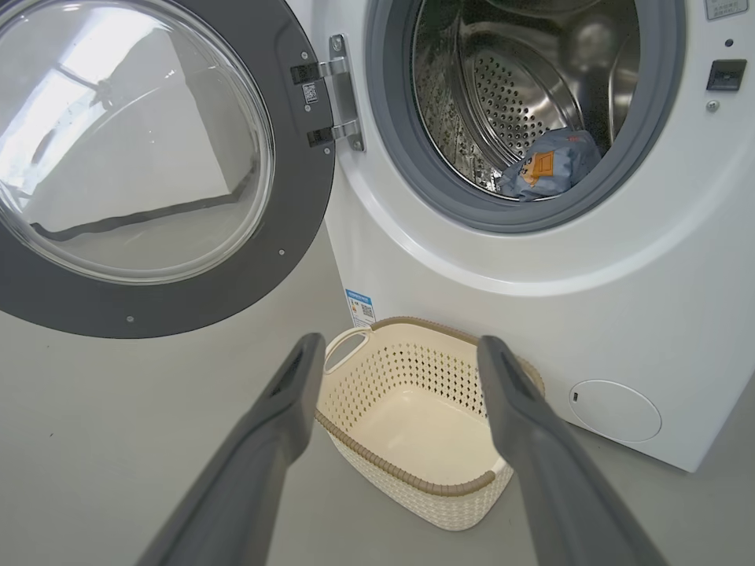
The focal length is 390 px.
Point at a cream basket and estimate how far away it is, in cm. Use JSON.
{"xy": [408, 421], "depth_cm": 59.2}
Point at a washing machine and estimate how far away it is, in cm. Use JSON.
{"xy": [673, 259], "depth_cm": 33.5}
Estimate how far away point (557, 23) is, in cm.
57.8
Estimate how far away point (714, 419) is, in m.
0.383
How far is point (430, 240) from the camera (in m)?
0.523
